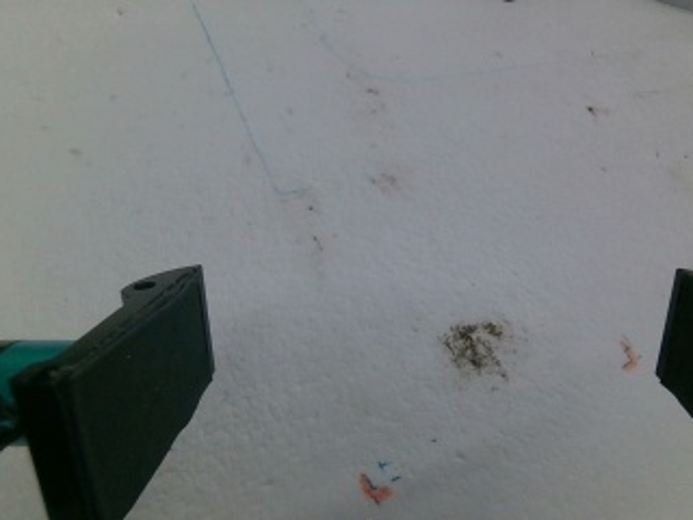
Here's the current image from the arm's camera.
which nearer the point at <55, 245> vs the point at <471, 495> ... the point at <471, 495>
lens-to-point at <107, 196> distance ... 6.6 inches
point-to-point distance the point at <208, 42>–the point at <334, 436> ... 7.2 inches
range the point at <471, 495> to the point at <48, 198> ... 6.4 inches
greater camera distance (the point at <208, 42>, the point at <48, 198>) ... the point at <208, 42>
